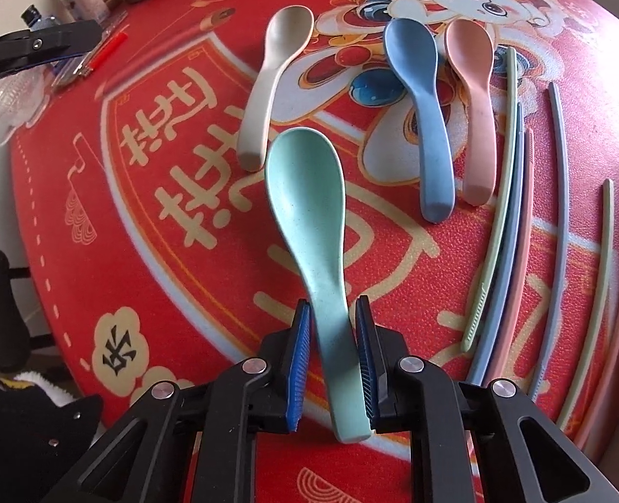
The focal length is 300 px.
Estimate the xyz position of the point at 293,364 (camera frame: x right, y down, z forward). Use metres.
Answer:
(-0.005, 0.032, 0.081)

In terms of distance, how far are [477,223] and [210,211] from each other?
0.14 meters

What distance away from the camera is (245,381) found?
7.2 centimetres

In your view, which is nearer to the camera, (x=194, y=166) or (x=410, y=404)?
(x=410, y=404)

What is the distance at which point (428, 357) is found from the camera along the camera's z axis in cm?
11.9

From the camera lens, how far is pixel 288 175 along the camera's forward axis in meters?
0.13

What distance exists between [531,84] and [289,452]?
0.28 m

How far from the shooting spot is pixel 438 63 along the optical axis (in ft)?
0.53

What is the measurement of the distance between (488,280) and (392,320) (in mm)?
48

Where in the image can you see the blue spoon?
[420, 111]

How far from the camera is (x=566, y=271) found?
11.4 centimetres

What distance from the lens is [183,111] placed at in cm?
18.9

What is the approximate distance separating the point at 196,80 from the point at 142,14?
288mm

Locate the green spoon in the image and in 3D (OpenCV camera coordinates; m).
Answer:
(310, 217), at (0.001, -0.015, 0.131)

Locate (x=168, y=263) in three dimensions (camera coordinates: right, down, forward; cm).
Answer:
(-7.9, 0.7, 15.5)

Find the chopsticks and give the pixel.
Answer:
(515, 227)

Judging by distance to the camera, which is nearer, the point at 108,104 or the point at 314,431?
the point at 314,431

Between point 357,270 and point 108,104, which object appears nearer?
point 357,270

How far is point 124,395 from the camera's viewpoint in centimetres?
13.9

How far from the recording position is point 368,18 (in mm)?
188
